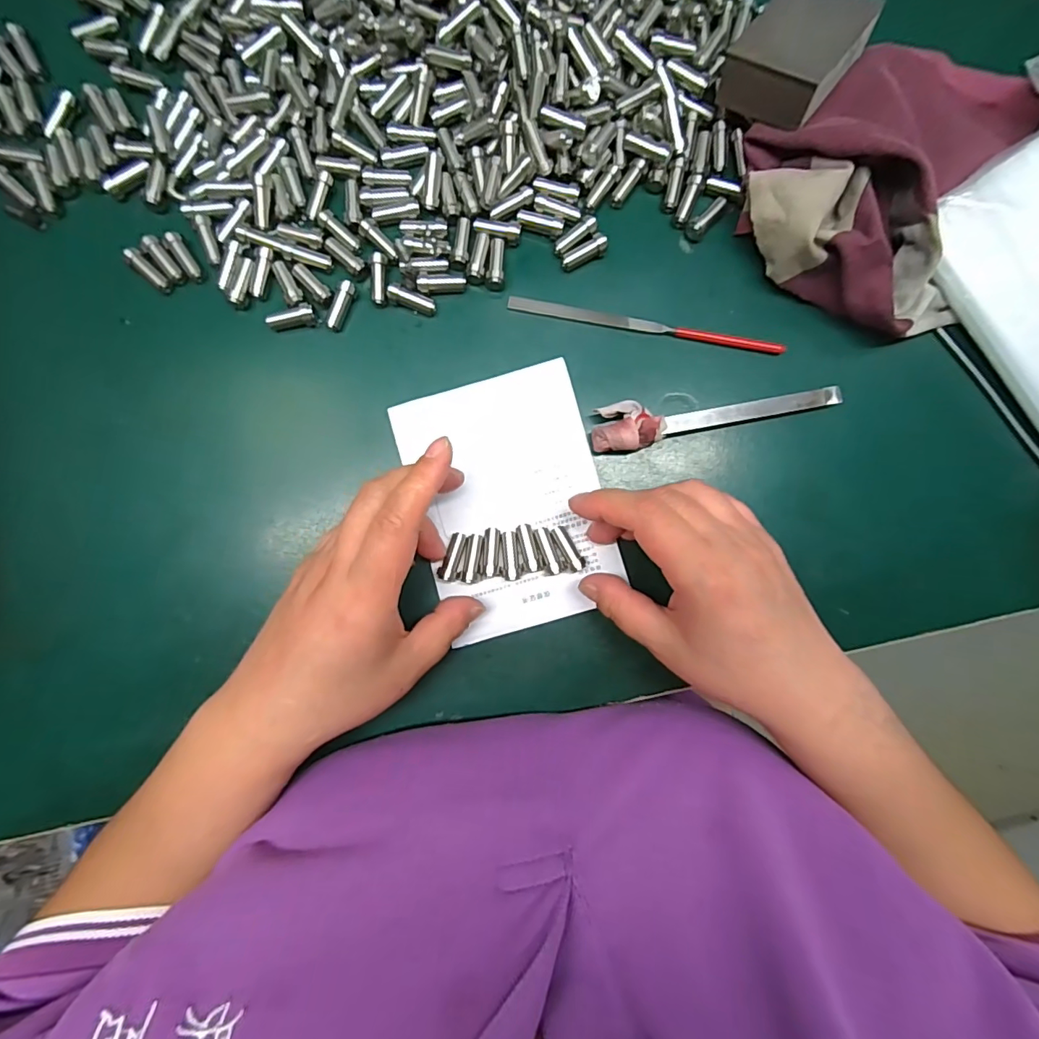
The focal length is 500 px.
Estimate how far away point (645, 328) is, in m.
0.28
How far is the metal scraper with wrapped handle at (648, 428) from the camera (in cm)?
27.9
